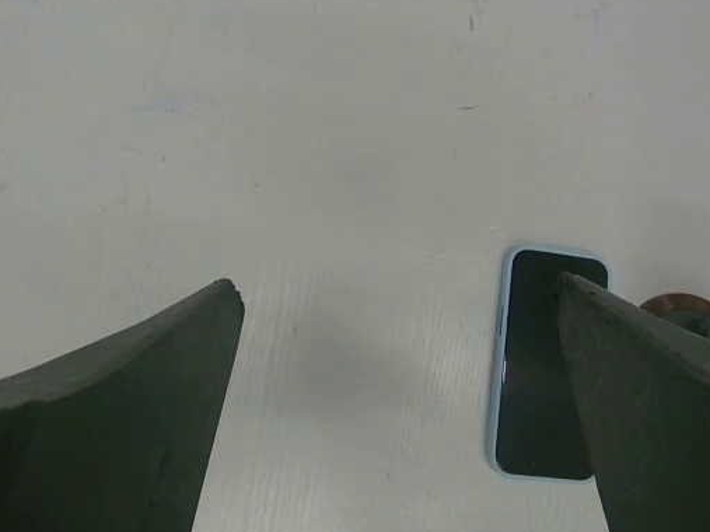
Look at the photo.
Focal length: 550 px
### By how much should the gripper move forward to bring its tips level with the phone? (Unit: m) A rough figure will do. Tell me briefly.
I'd say 0.07 m.

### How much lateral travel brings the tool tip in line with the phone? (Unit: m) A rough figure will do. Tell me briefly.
Looks like 0.10 m right.

